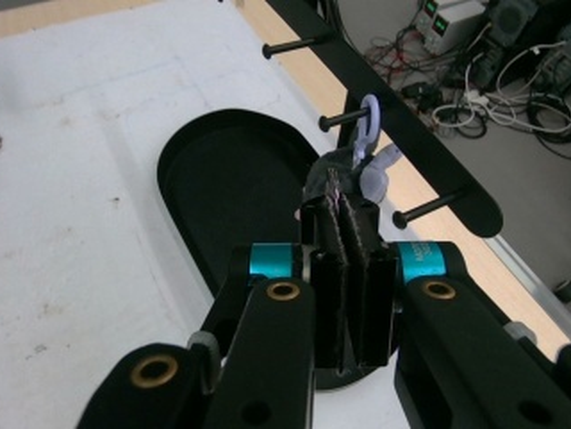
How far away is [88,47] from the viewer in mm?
499

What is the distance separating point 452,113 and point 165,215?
1.29 meters

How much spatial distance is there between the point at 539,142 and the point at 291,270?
1589mm

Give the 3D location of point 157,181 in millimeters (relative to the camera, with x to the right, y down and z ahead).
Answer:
(-119, -31, 366)

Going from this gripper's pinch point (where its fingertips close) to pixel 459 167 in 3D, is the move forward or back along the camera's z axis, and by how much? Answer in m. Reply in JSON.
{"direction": "forward", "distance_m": 0.073}

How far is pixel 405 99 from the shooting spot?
142.6 centimetres

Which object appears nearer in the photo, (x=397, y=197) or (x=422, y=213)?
(x=422, y=213)

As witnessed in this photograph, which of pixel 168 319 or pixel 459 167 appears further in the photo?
pixel 168 319

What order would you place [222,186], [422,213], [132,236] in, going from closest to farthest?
[422,213], [132,236], [222,186]

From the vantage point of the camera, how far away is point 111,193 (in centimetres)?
38.9

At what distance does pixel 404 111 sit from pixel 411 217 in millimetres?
64

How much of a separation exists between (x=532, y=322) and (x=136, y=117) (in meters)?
0.47

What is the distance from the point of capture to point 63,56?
1.599 feet

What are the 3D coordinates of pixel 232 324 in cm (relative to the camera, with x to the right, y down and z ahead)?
(-1.0, 2.2, 7.7)

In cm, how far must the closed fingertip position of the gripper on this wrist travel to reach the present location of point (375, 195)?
13.7

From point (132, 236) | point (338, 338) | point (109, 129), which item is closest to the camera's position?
point (338, 338)

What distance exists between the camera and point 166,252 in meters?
0.36

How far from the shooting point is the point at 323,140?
1.429 ft

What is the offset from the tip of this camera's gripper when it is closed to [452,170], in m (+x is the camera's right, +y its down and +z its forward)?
(0.071, -0.028, 0.077)

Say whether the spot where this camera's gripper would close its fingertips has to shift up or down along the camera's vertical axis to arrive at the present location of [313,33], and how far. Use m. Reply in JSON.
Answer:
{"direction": "up", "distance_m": 0.121}

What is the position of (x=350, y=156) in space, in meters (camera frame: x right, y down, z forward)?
(0.044, -0.039, 0.260)

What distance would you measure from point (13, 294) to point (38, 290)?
0.065 feet

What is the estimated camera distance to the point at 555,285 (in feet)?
3.58

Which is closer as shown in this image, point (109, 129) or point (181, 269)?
point (181, 269)

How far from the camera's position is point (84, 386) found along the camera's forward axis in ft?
0.99

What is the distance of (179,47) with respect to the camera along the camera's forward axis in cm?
50.7

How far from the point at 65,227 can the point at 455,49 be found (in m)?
1.60
